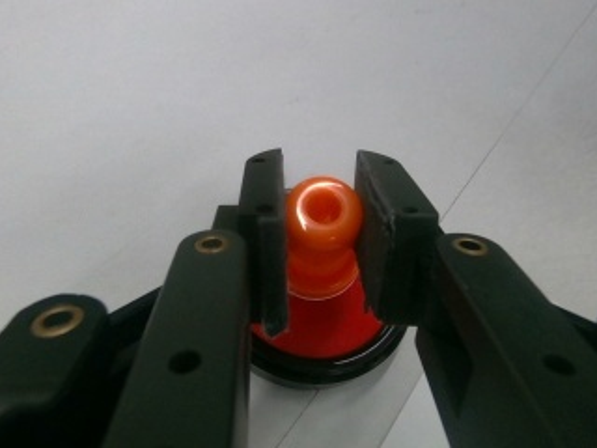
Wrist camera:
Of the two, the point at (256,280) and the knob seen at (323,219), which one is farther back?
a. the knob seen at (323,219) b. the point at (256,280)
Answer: a
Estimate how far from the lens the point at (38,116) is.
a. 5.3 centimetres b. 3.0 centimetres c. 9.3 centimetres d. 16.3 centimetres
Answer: d
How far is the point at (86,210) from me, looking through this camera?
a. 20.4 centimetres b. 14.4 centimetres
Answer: b
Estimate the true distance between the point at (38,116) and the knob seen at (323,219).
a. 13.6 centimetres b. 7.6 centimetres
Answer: a
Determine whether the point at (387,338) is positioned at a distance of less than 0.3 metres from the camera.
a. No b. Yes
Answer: b
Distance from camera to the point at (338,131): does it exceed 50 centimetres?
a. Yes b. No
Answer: b
